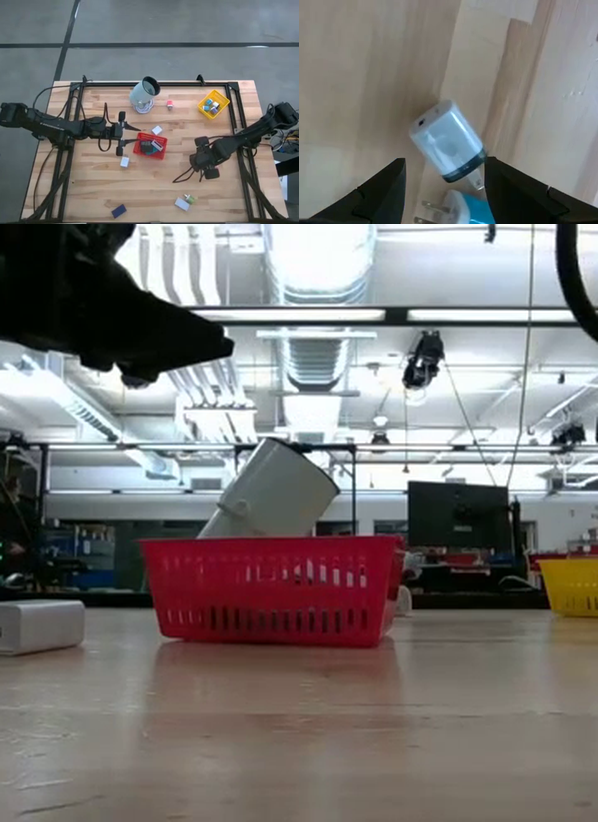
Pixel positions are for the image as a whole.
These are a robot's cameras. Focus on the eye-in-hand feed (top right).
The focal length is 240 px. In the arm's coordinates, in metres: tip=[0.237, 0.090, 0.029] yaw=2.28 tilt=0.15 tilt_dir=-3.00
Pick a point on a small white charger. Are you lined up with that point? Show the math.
Small white charger: at (445, 149)
Spot straight below the gripper: (445, 157)
Error right in the image ≈ 0.000 m
Error up in the image ≈ 0.004 m
Image right, in the arm's axes = (cos(yaw), sin(yaw)) = (cos(2.28), sin(2.28)) = (-0.651, 0.759)
Image up, in the arm's axes = (-sin(yaw), cos(yaw)) = (-0.759, -0.651)
Move = error right × image right + error up × image up = 0.000 × (-0.651, 0.759) + 0.004 × (-0.759, -0.651) = (-0.003, -0.003) m
Target = tip + move = (0.237, 0.090) + (-0.003, -0.003) = (0.234, 0.087) m
Length of the move = √((-0.003)² + (-0.003)²) = 0.004 m
Lined up (within 0.02 m)? 0.004 < 0.02, so yes
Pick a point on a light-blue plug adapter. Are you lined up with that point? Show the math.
Light-blue plug adapter: at (471, 223)
Spot straight below the gripper: (445, 157)
Error right in the image ≈ 0.014 m
Error up in the image ≈ -0.037 m
Image right, in the arm's axes = (cos(yaw), sin(yaw)) = (cos(2.28), sin(2.28)) = (-0.651, 0.759)
Image up, in the arm's axes = (-sin(yaw), cos(yaw)) = (-0.759, -0.651)
Move = error right × image right + error up × image up = 0.014 × (-0.651, 0.759) + (-0.037) × (-0.759, -0.651) = (0.019, 0.035) m
Target = tip + move = (0.237, 0.090) + (0.019, 0.035) = (0.256, 0.125) m
Length of the move = √(0.019² + 0.035²) = 0.040 m
Lined up (within 0.02 m)? 0.040 ≥ 0.02, so no
